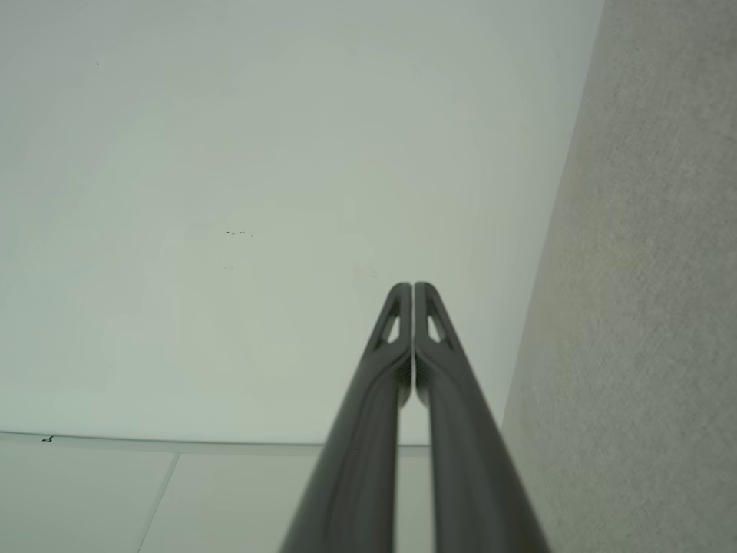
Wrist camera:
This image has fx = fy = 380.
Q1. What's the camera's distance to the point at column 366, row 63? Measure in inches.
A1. Approximately 20.6 in.

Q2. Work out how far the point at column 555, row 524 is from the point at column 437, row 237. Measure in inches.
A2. Approximately 18.0 in.

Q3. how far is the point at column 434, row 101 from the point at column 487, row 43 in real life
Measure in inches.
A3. Approximately 4.1 in.

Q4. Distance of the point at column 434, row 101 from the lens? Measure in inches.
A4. Approximately 21.2 in.

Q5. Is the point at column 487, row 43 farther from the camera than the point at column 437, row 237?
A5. No.

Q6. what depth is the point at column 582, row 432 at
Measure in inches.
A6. Approximately 11.5 in.

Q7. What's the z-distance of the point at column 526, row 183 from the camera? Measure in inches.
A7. Approximately 23.2 in.

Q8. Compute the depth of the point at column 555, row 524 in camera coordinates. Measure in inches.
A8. Approximately 13.6 in.

